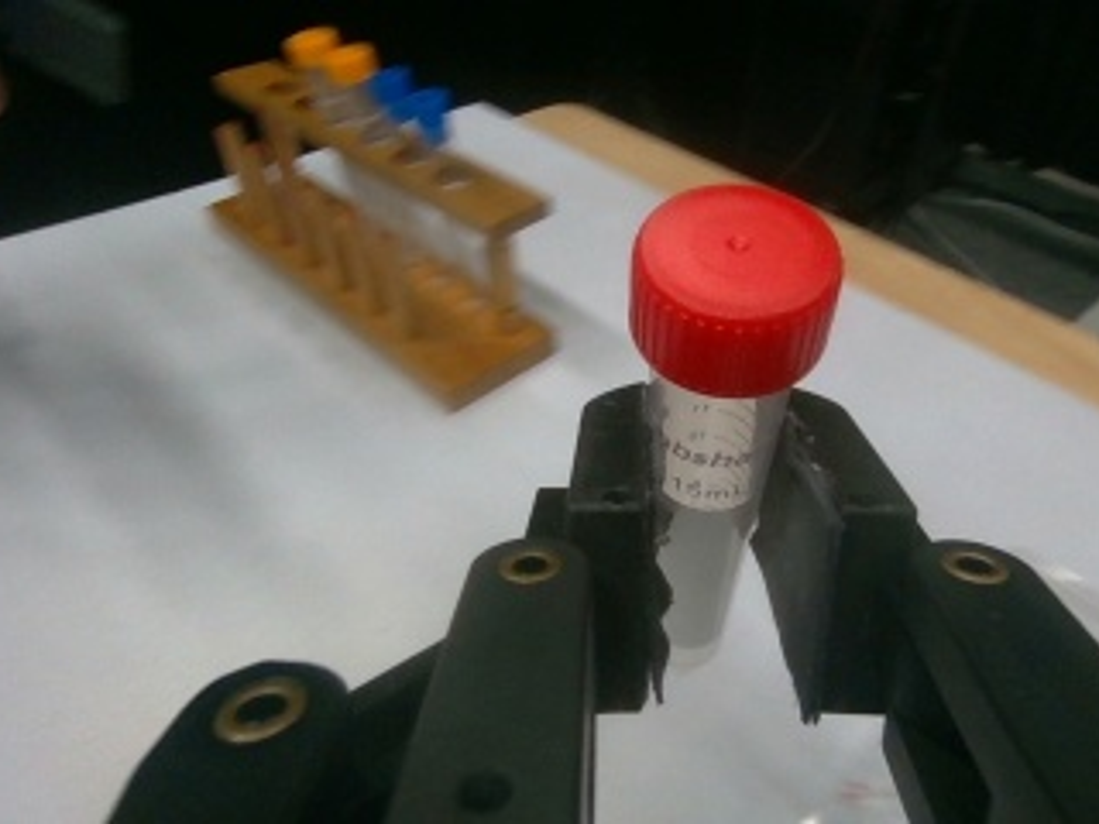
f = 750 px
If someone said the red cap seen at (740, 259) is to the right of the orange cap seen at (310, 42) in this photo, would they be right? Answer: yes
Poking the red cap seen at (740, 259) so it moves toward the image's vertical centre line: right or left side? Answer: right
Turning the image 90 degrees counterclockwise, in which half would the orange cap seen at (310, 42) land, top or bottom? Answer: bottom
